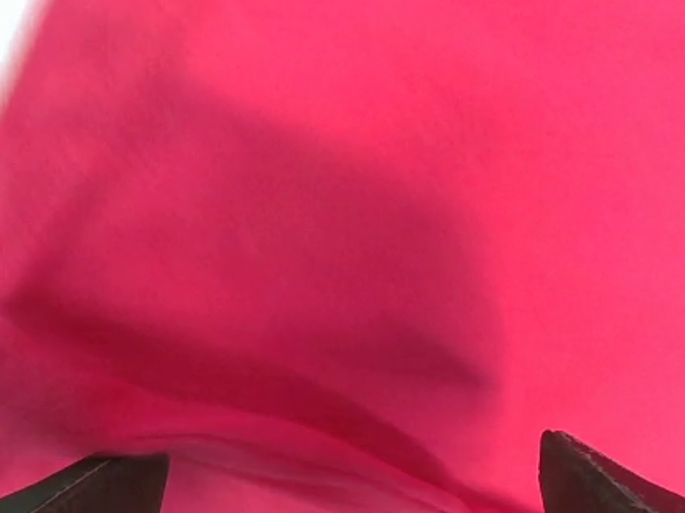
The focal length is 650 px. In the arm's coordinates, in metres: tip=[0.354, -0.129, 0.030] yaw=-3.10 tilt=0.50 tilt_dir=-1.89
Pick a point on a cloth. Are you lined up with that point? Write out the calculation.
Cloth: pixel (329, 218)
Where the gripper would land: (346, 432)
Error right in the picture ≈ -0.003 m
Error up in the picture ≈ 0.050 m
Picture right, in the arm's axes = (cos(yaw), sin(yaw)) = (cos(-3.10), sin(-3.10)) = (-0.999, -0.042)
Picture up, in the arm's axes = (-sin(yaw), cos(yaw)) = (0.042, -0.999)
Move = error right * picture right + error up * picture up = -0.003 * (-0.999, -0.042) + 0.050 * (0.042, -0.999) = (0.005, -0.050) m
Target = tip + move = (0.354, -0.129) + (0.005, -0.050) = (0.359, -0.179) m
Length of the move = sqrt(0.005^2 + (-0.050)^2) = 0.050 m
Lined up (within 0.02 m)? 0.050 >= 0.02, so no
